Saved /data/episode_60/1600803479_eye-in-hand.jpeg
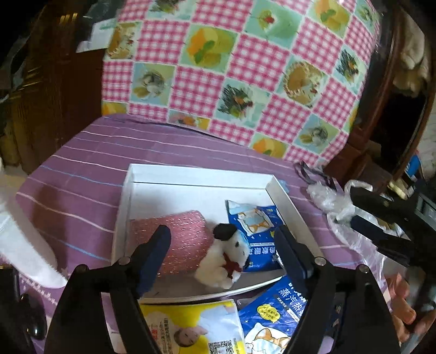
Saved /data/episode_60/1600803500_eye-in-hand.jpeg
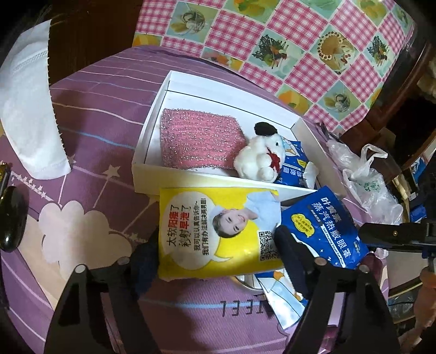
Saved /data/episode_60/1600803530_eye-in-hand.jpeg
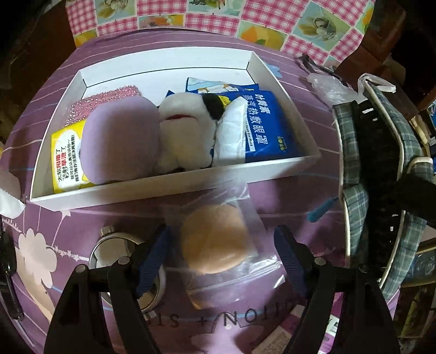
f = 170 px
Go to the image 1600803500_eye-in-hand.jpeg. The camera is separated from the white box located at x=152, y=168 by 11 centimeters.
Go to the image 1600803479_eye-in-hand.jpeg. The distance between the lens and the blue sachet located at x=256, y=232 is 24 centimeters.
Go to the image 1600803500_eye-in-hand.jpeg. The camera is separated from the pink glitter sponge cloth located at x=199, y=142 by 17 centimeters.
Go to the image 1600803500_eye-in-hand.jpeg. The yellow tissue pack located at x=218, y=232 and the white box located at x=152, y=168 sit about 6 centimeters from each other.
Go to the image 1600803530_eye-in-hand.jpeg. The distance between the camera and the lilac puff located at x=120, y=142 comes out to 9 centimeters.
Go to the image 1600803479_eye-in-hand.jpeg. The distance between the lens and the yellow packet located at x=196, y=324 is 11 centimeters.
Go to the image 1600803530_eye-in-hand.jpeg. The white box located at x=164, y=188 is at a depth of 11 centimeters.
